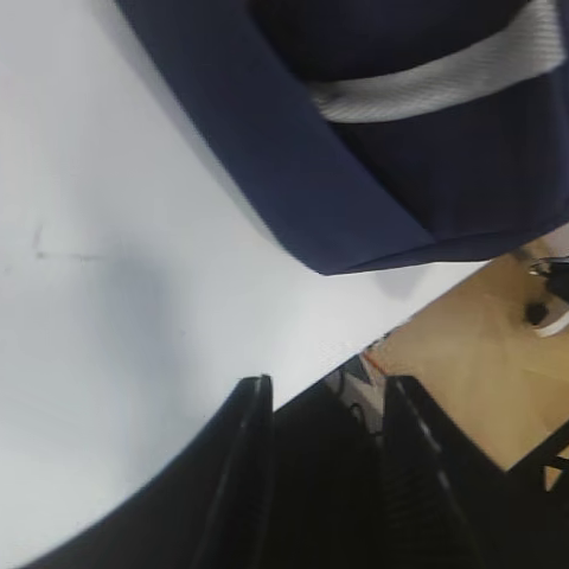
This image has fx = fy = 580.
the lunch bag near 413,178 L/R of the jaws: Right
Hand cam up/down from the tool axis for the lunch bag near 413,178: Up
